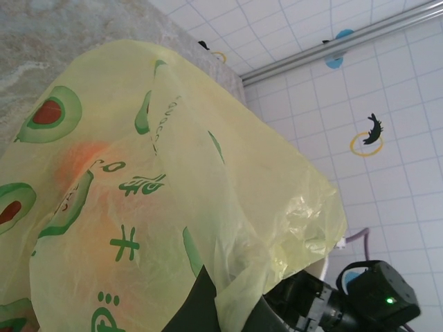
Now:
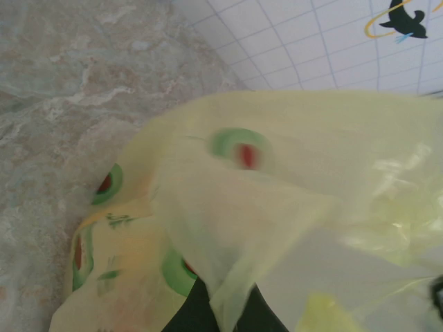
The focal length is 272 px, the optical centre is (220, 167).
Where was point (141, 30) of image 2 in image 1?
out of view
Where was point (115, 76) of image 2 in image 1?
[17, 49]
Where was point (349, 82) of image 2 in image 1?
[301, 18]
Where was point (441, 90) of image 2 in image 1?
[393, 16]
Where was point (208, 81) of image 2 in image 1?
[144, 38]
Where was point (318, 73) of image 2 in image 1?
[267, 12]
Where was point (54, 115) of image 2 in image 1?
out of view
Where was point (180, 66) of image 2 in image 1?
[104, 25]
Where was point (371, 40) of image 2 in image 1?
out of view
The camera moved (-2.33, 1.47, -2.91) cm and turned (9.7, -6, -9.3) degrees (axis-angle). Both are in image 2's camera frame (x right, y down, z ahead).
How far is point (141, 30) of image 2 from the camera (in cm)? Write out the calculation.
In image 1: out of view, so can't triangulate
Depth by eye ≈ 36.8 cm
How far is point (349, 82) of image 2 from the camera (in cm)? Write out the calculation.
In image 1: (301, 18)
Lens distortion: small
Corrected for the turn = (301, 18) rotated by (-9.7, 6, 9.3) degrees = (345, 85)
Disparity in x = 345 - 349 = -4 px, too small to triangulate
Depth by eye ≈ 68.6 cm
